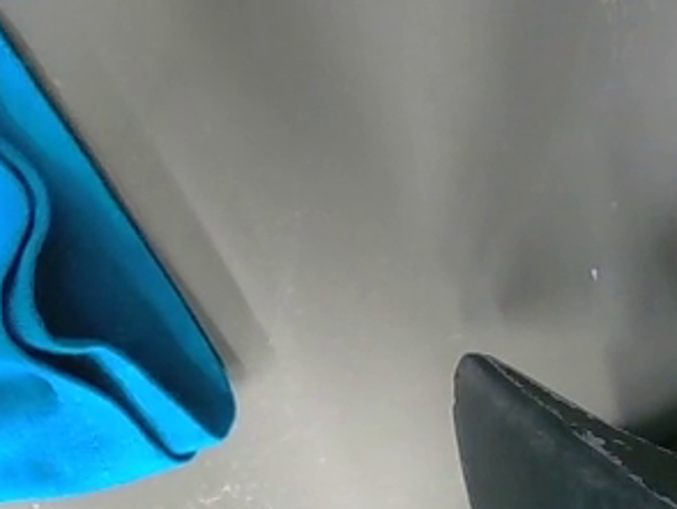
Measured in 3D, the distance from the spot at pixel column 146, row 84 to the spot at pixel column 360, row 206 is 4.2cm.
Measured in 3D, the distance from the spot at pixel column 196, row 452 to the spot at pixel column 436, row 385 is 4.9cm.
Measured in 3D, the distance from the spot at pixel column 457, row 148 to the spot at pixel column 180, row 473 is 9.5cm.
